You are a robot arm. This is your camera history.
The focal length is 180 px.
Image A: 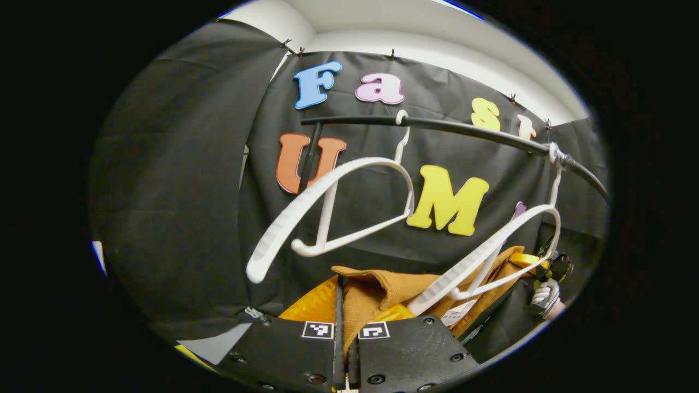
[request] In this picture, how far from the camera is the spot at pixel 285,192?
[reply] Its depth is about 72.4 cm.
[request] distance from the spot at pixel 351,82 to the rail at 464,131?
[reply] roughly 68.6 cm
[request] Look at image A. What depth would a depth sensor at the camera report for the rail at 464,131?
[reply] It's 16.2 cm away.
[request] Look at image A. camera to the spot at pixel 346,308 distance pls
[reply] That's 8.2 cm.
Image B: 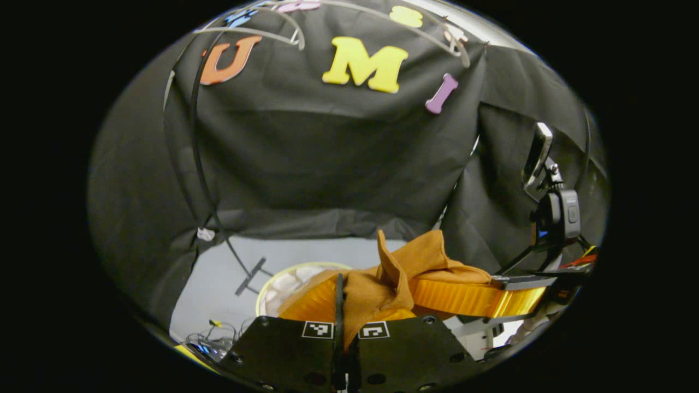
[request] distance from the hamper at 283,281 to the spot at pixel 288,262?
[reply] I get 47.9 cm.
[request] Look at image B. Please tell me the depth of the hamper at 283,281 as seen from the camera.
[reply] About 48.0 cm.
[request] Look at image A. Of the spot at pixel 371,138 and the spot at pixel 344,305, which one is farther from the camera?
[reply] The spot at pixel 371,138 is further.
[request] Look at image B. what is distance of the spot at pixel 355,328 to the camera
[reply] I'd estimate 6.5 cm.
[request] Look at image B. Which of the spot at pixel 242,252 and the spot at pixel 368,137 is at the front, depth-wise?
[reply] It's the spot at pixel 368,137.
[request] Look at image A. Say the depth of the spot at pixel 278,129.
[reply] I'd estimate 67.4 cm.
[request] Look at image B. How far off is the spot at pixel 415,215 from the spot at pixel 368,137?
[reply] The distance is about 60.1 cm.
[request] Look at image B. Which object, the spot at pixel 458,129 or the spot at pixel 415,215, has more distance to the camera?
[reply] The spot at pixel 415,215 is further.
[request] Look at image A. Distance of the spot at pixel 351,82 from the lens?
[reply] Looks like 61.2 cm.
